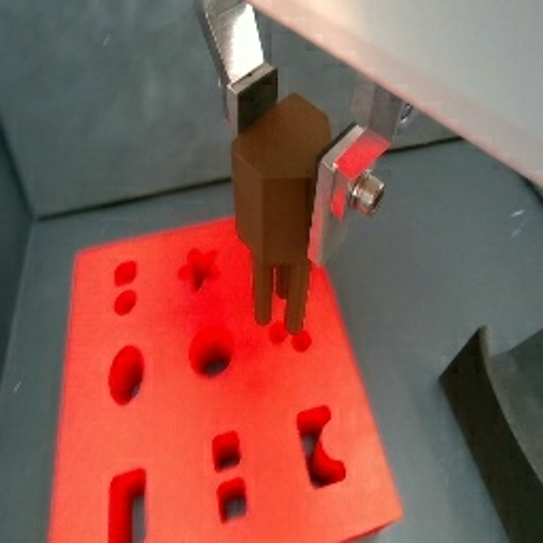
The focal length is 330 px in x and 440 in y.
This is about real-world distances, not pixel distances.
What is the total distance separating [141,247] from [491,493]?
0.346m

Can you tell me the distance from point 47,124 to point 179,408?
31.2 centimetres

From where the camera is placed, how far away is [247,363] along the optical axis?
0.268 meters

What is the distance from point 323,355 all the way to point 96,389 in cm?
18.0

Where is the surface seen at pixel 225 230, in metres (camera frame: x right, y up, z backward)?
(-0.039, 0.033, -0.331)

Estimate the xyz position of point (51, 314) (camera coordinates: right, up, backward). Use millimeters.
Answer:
(-221, -32, -341)

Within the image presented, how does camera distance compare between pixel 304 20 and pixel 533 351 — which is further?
pixel 533 351

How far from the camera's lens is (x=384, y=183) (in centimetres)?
44.0

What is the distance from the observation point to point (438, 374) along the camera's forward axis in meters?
0.319

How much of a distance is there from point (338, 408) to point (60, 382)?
254 mm

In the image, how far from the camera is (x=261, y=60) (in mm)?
136

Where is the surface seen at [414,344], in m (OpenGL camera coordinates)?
(0.151, -0.054, -0.333)

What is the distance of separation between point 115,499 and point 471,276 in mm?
385

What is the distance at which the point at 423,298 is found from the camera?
0.358m

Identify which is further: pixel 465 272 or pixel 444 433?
pixel 465 272

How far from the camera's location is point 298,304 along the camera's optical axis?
18.0 centimetres

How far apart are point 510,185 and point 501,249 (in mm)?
98

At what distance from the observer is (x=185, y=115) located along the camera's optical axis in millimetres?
410

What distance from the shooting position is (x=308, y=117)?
14.0 cm

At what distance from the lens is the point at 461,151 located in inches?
18.68

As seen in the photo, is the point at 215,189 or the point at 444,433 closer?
the point at 444,433

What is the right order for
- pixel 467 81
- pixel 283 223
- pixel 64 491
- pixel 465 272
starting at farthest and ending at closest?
pixel 465 272, pixel 64 491, pixel 283 223, pixel 467 81

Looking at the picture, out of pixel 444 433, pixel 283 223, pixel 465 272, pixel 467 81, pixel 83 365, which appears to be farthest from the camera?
pixel 465 272
